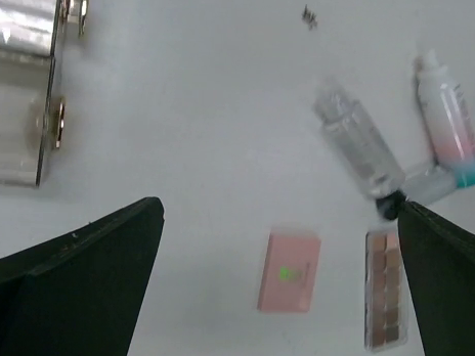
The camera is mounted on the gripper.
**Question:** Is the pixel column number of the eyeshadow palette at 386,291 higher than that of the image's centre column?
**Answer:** Yes.

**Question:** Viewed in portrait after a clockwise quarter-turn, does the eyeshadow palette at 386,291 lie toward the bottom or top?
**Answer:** Bottom.

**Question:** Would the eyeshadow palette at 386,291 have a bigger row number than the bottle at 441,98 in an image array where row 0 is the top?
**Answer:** Yes.

